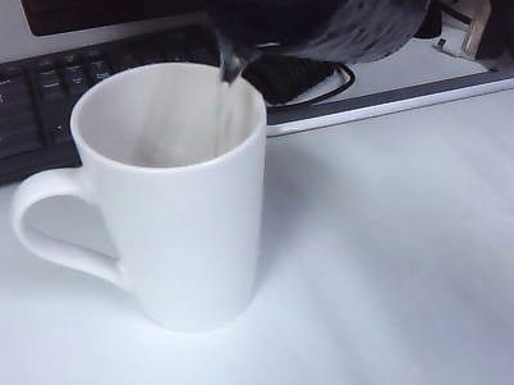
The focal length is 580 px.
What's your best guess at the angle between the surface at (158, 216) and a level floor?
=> 87 deg.
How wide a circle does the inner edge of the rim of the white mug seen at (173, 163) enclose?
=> 7.7 centimetres.
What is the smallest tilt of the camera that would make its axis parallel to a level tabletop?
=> 42 deg.
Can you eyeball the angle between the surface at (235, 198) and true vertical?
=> 3 deg.
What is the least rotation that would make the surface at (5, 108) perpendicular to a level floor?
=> 87 deg.
